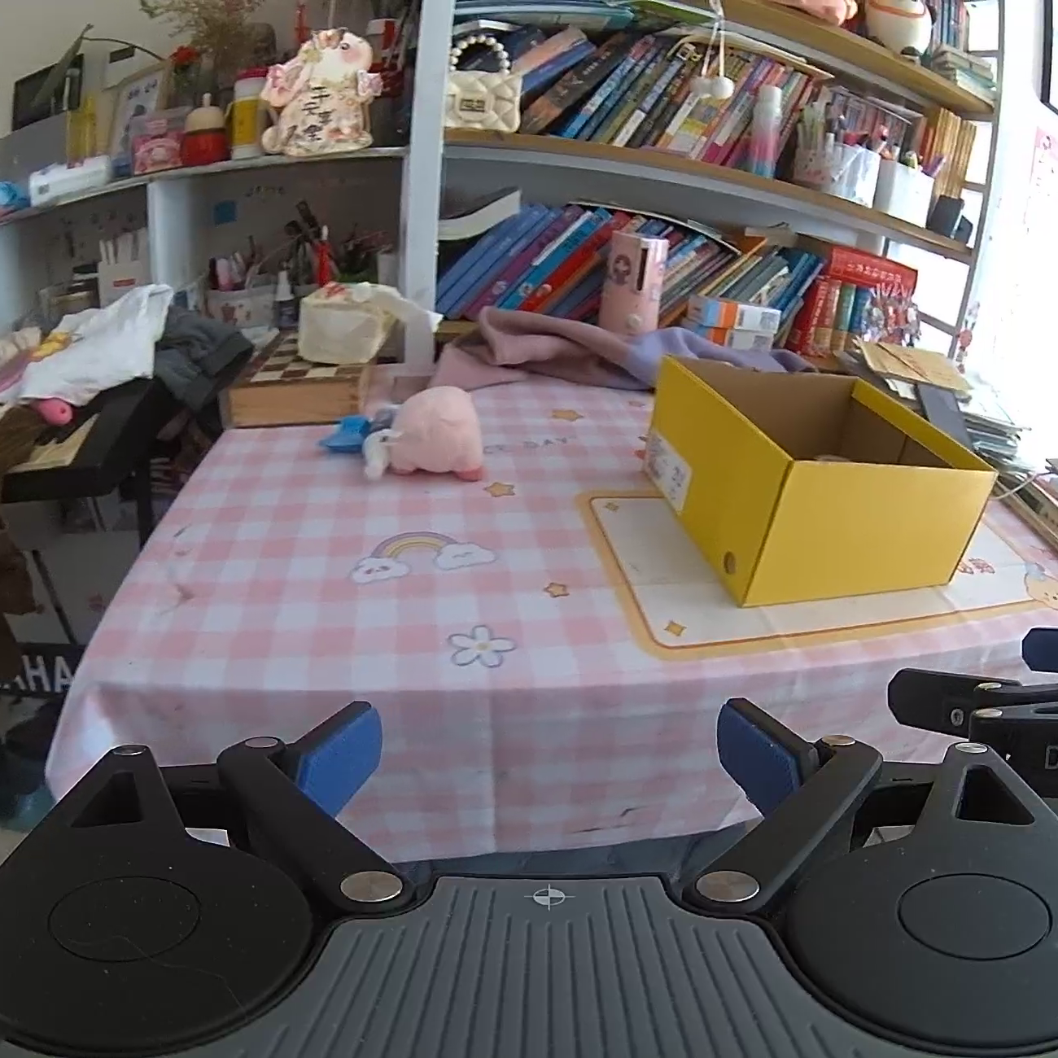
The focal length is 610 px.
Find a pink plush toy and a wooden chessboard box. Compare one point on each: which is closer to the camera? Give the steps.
Pink plush toy: pixel (435, 431), depth ≈ 49.5 cm
Wooden chessboard box: pixel (281, 387), depth ≈ 58.1 cm
Depths: 49.5 < 58.1
Closer to the camera: pink plush toy
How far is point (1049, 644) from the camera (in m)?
0.190
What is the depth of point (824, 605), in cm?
43.5
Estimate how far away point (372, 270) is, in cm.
84.0
